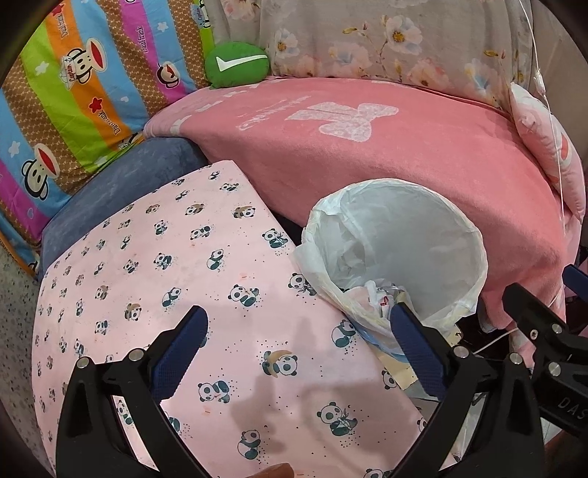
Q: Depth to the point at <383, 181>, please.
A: 33.7 cm from the camera.
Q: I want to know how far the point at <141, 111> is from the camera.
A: I'd say 72.2 cm.
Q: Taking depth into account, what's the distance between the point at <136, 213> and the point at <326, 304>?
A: roughly 42.9 cm
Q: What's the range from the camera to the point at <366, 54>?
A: 68.4 cm.
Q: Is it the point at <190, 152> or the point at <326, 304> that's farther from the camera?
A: Looks like the point at <190, 152>.
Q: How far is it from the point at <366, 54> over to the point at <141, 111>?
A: 102.8 cm or so.
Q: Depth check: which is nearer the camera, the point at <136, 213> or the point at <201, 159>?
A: The point at <136, 213> is in front.
